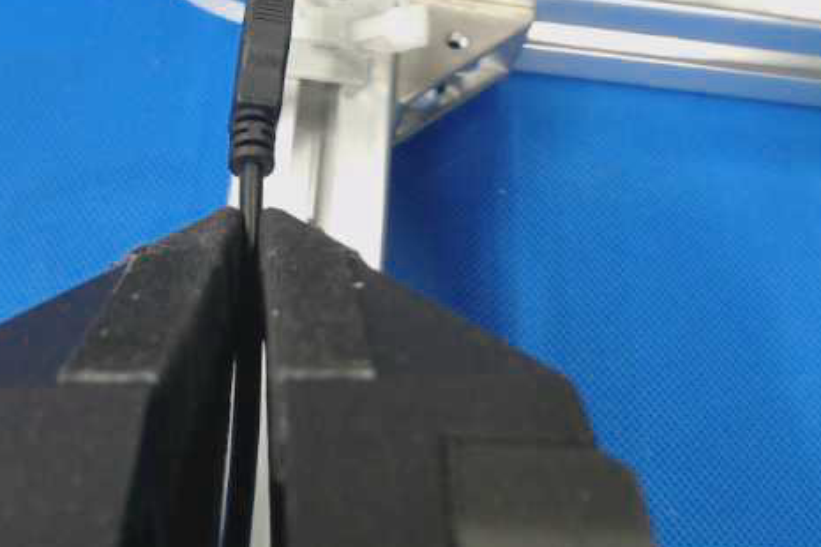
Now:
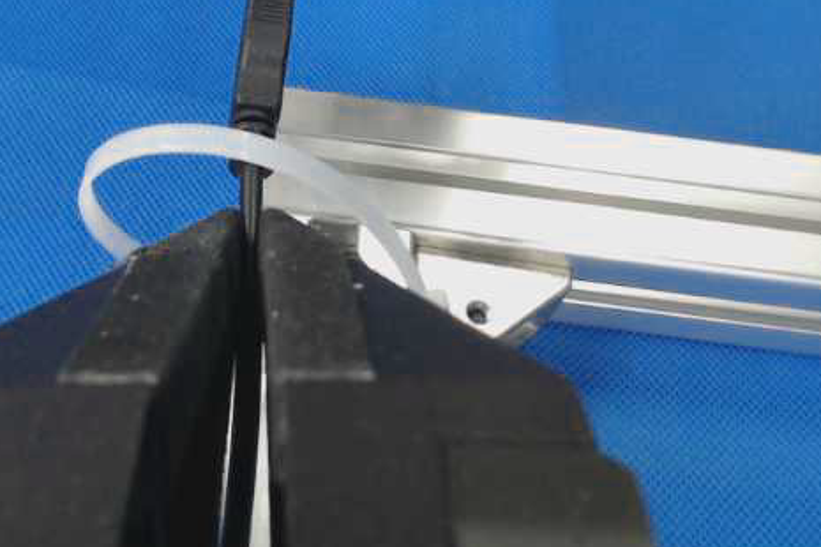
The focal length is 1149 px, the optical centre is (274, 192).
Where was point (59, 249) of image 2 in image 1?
[95, 14]
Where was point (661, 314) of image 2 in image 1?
[611, 56]
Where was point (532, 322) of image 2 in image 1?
[496, 58]
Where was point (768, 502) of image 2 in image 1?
[701, 212]
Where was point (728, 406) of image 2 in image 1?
[670, 139]
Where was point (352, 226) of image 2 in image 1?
out of view
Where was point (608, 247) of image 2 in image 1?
out of view
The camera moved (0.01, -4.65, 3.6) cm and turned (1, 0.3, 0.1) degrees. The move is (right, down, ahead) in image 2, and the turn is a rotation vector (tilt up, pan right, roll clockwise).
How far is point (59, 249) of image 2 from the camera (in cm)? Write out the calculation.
In image 1: (95, 14)
Lens distortion: small
Without the rotation = (95, 14) rotated by (-1, -0.3, -0.1) degrees = (89, 35)
Disparity in y = 35 - 249 = -214 px
Pixels from centre = 35 - 192 = -157 px
Depth = (focal length * move down - pixels from centre * move ahead) / disparity = (1149 * (-4.65) - (-157) * 3.6) / (-214) = (-5342.85 - (-565.2)) / (-214) = -4777.65 / (-214) = 22.3 cm
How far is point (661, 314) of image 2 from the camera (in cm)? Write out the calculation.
In image 1: (611, 56)
Lens distortion: small
Without the rotation = (611, 56) rotated by (-1, -0.3, -0.1) degrees = (604, 76)
Disparity in y = 76 - 314 = -238 px
Pixels from centre = 76 - 192 = -116 px
Depth = (focal length * move down - pixels from centre * move ahead) / disparity = (1149 * (-4.65) - (-116) * 3.6) / (-238) = (-5342.85 - (-417.6)) / (-238) = -4925.25 / (-238) = 20.7 cm
